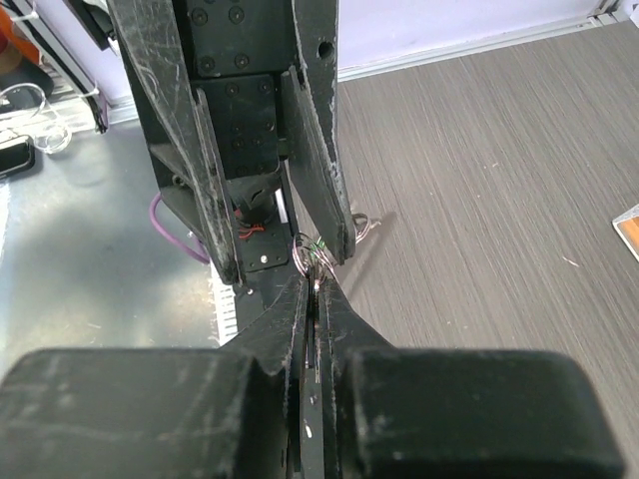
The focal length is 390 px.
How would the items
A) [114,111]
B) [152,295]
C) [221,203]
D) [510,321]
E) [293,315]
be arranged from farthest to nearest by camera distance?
1. [114,111]
2. [152,295]
3. [510,321]
4. [221,203]
5. [293,315]

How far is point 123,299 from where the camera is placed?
0.578 metres

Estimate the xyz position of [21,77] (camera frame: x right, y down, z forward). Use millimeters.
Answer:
(-553, -298, 714)

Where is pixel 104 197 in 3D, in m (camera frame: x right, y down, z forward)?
(-0.365, -0.071, 0.654)

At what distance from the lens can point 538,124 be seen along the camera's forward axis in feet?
2.138

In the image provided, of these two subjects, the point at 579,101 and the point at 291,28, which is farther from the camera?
the point at 579,101

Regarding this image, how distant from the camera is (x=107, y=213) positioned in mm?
641

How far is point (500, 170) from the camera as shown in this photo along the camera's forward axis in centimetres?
62.1

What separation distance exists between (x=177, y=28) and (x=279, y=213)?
0.475 m

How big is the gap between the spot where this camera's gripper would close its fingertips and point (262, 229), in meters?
0.458

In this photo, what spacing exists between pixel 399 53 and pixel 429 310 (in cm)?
51.4

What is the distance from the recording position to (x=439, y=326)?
532 millimetres

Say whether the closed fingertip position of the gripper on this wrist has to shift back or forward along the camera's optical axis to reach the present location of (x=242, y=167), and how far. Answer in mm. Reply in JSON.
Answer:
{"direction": "forward", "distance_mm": 45}

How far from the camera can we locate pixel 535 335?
0.518 m

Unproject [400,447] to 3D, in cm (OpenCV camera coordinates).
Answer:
(0.7, 1.8, 3.4)

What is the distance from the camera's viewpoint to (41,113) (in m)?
0.675

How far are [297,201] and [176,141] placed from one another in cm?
48.4

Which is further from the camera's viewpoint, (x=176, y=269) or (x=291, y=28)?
(x=176, y=269)

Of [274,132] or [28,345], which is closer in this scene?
[274,132]

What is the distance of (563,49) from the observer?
2.339 ft

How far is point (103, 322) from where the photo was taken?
565mm

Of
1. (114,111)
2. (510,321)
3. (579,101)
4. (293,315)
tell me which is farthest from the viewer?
(114,111)

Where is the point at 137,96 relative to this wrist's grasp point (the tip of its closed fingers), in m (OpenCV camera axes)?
(-0.070, -0.075, 0.005)

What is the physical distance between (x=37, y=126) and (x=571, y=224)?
0.915 metres

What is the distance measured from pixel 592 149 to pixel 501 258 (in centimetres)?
25.5

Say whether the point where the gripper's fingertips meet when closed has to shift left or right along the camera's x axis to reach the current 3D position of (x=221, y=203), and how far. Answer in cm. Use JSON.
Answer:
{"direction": "left", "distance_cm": 3.2}

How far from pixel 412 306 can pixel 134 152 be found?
54.1 cm
